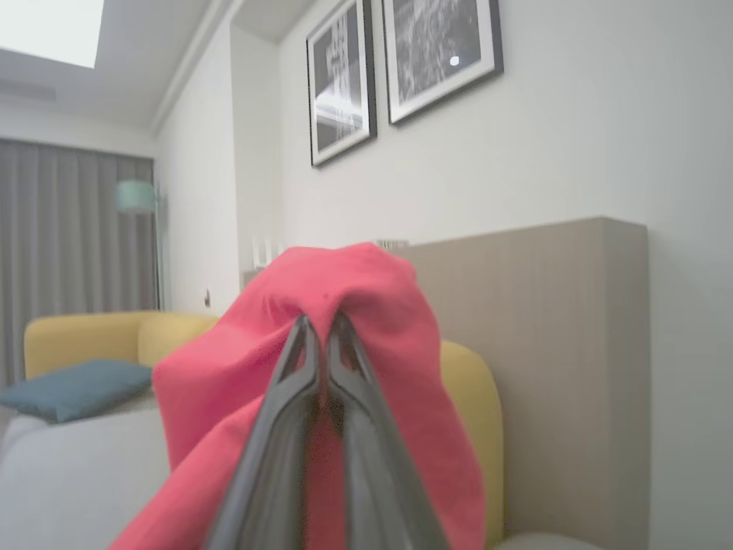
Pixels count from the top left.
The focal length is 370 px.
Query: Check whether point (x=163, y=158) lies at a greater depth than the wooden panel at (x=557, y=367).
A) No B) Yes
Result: B) Yes
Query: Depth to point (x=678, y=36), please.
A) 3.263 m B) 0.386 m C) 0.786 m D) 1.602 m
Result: C) 0.786 m
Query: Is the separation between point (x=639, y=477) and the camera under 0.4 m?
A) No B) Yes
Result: A) No
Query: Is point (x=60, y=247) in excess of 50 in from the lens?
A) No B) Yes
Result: B) Yes
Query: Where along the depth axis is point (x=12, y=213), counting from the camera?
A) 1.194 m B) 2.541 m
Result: B) 2.541 m
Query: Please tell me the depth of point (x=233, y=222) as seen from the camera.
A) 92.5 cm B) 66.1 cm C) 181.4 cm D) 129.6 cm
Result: C) 181.4 cm
